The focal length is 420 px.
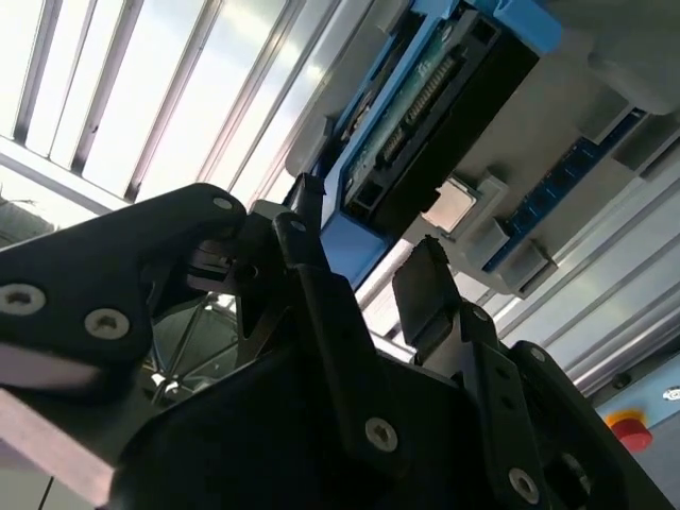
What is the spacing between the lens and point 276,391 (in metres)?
0.07

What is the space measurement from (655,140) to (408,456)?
280mm

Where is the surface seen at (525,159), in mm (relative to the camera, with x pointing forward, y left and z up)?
(278, -124, 62)

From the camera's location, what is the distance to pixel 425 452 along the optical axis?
7.3 centimetres

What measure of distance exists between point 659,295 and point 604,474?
33.2 centimetres

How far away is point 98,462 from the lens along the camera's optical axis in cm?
5.6

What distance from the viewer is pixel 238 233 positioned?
0.338 ft

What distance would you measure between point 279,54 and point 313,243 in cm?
19.4

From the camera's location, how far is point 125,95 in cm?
27.3

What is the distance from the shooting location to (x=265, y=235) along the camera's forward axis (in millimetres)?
108

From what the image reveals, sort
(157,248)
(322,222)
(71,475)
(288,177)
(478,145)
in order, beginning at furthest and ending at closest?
(288,177) > (478,145) > (322,222) > (157,248) > (71,475)

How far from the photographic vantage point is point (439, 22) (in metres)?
0.14

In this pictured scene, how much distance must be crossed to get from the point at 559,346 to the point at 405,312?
0.31 metres

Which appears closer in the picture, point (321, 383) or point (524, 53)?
point (321, 383)

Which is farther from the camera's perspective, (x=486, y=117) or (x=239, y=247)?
(x=486, y=117)

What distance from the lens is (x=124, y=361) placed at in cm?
6.1

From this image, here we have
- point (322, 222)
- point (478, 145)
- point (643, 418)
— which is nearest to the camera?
point (322, 222)

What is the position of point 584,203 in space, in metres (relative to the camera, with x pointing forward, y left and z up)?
(0.294, -0.173, 0.035)

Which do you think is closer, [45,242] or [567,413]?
[45,242]

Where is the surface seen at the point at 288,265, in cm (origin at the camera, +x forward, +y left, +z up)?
(9.6, 1.1, -0.3)

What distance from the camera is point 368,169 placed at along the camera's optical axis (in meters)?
0.14

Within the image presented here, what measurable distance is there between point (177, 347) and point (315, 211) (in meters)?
1.26

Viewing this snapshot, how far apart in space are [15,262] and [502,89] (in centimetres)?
12.1
